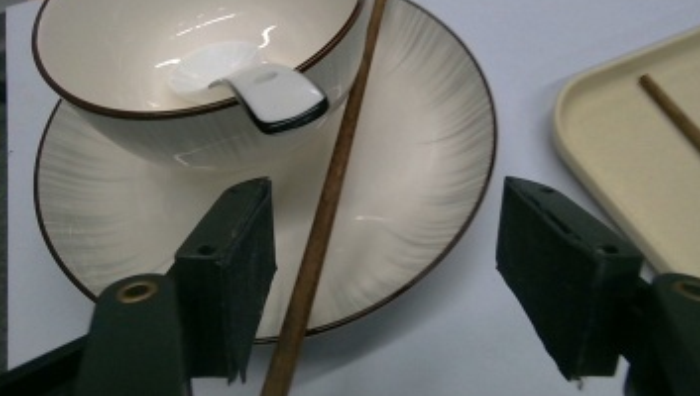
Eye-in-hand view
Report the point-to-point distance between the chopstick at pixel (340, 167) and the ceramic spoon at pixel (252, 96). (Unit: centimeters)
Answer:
8.3 cm
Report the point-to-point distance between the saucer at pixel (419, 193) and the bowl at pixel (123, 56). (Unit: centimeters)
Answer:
13.1 cm
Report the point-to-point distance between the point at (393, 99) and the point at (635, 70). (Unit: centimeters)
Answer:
11.9 cm
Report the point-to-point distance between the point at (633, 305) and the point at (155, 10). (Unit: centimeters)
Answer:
19.3 cm
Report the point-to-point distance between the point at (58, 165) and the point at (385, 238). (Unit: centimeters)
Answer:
13.3 cm
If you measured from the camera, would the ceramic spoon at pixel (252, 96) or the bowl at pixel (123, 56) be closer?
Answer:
the ceramic spoon
